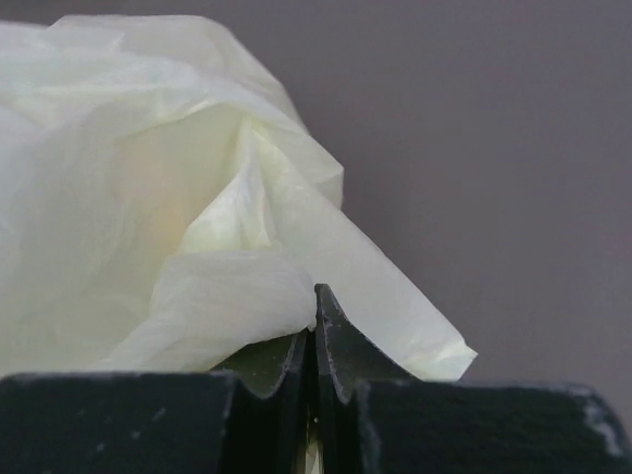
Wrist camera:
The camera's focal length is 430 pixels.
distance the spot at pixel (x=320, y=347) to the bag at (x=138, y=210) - 7.5 inches
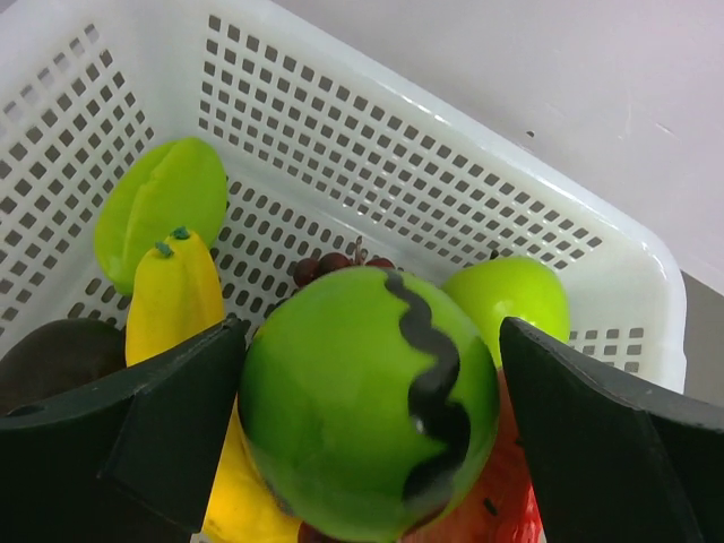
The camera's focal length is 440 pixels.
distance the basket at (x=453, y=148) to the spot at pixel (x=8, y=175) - 8.2 inches
